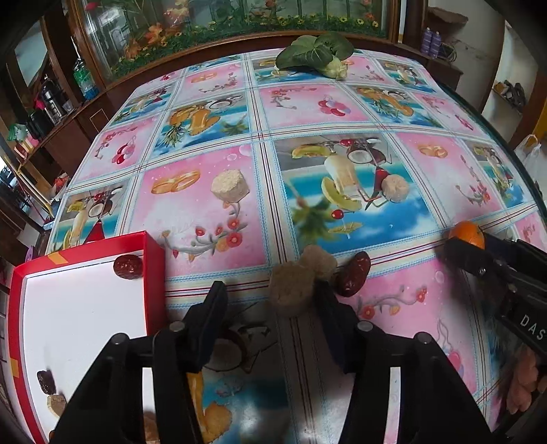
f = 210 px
From the camera, the leafy green vegetable at pixel column 315, row 55 is more distant than the dark red date at pixel column 353, row 278 by 14 centimetres.
The real-world distance between the surface at column 352, row 341 and the leafy green vegetable at pixel column 315, row 55 is approximately 39 centimetres.
In camera coordinates, the surface at column 325, row 294 has a depth of 10 centimetres.
Seen from the camera, the beige fruit chunk at pixel column 291, row 290 lies at a depth of 10 centimetres.
The distance between the lens and the red tray at pixel column 154, row 266 is 12 centimetres.
